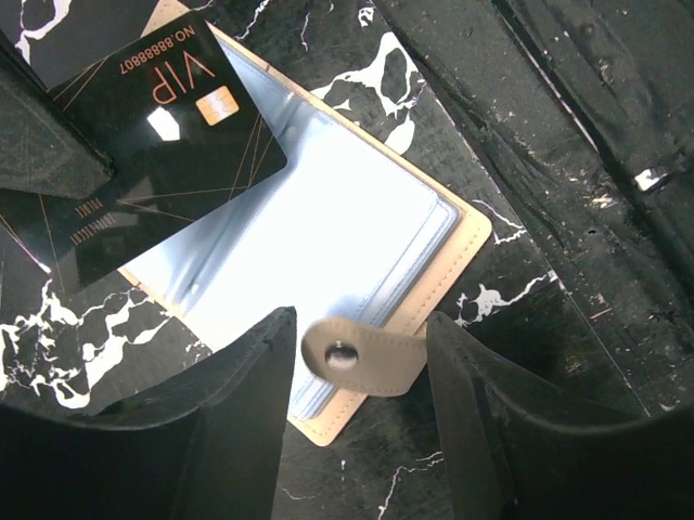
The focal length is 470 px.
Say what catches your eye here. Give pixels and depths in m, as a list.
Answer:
- black card (132, 141): 0.144 m

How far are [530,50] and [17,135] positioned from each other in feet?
0.518

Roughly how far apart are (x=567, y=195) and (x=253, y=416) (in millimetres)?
121

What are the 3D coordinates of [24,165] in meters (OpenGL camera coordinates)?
(-0.091, 0.027, -0.136)

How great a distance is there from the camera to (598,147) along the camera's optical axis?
148 millimetres

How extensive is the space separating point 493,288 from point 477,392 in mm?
78

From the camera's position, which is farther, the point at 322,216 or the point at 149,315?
the point at 149,315

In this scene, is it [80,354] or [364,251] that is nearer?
[364,251]

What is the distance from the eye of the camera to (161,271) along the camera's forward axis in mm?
193

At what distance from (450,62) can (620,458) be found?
5.90 inches

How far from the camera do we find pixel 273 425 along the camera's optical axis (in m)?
0.119

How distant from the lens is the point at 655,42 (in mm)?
139

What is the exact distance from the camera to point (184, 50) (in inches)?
5.53

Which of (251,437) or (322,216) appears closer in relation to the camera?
(251,437)

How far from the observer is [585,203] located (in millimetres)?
151

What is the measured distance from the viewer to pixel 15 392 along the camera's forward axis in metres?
0.232

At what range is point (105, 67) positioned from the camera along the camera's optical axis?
0.138 meters

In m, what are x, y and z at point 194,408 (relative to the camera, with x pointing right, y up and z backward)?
(-0.023, -0.023, -0.073)
